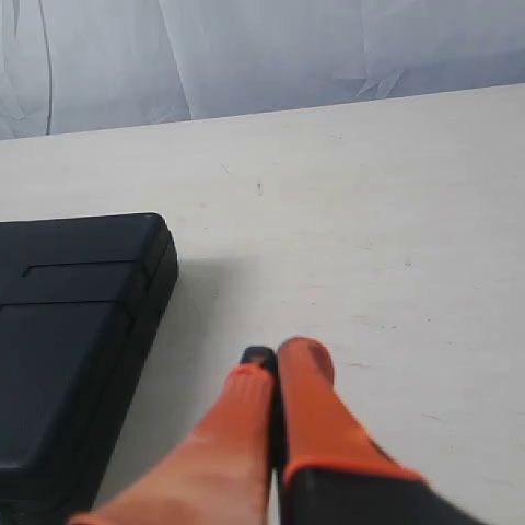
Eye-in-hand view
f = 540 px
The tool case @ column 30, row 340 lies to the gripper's left.
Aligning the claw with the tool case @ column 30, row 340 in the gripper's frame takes 5.3 in left and 3.3 in down.
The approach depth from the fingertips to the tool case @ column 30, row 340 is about 6.3 in.
